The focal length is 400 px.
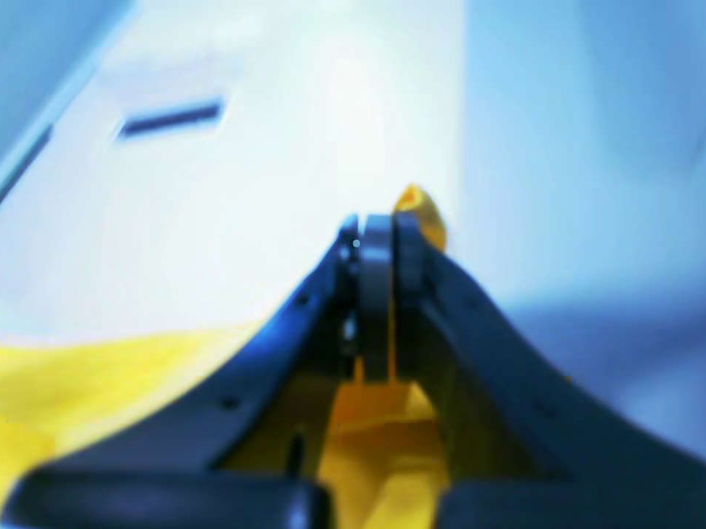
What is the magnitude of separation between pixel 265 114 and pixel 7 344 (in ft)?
1.245

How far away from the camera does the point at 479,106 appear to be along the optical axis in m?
0.382

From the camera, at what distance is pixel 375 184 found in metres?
0.384

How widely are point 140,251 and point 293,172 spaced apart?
0.629 feet

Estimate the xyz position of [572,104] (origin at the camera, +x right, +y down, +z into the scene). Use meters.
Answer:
(0.195, -0.142, 0.341)

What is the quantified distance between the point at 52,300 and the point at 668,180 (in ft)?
1.995

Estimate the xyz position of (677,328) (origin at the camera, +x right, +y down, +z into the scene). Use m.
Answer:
(0.205, 0.041, 0.237)

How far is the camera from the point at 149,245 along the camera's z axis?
1.516 feet

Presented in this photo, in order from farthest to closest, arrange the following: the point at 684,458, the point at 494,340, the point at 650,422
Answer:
the point at 650,422, the point at 494,340, the point at 684,458

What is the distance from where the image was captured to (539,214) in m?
0.306

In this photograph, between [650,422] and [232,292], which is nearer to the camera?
[650,422]

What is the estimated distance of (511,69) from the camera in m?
0.391

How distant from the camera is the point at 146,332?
0.398m

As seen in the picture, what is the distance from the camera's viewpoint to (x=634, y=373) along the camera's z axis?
23.5cm

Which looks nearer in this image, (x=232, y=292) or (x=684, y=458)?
(x=684, y=458)

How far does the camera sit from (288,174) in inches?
17.09

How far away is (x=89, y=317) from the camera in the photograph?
1.441ft

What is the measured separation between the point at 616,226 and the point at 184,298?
380mm

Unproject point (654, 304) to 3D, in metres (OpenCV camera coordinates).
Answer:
(0.198, 0.026, 0.247)

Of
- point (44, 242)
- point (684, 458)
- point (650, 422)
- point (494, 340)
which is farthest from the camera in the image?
point (44, 242)

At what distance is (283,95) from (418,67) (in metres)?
0.171

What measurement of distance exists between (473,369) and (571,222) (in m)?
0.277

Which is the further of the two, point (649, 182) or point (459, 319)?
point (649, 182)
